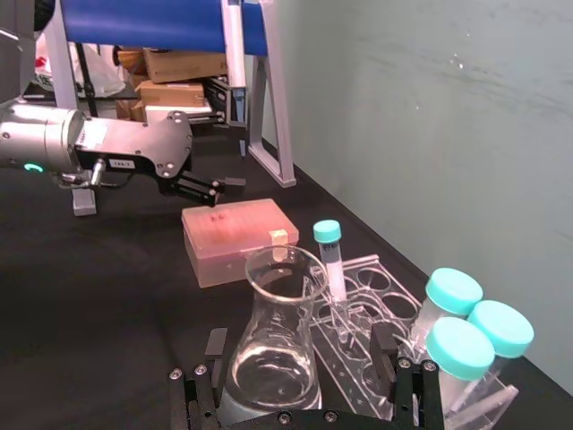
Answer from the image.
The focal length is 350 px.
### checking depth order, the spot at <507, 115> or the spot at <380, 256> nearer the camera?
It's the spot at <380, 256>.

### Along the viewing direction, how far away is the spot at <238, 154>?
The depth is 27.8 inches.

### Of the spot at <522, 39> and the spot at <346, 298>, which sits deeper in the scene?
I think the spot at <522, 39>.

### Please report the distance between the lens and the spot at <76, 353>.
I'd estimate 11.7 inches.

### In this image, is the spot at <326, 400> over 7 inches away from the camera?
Yep

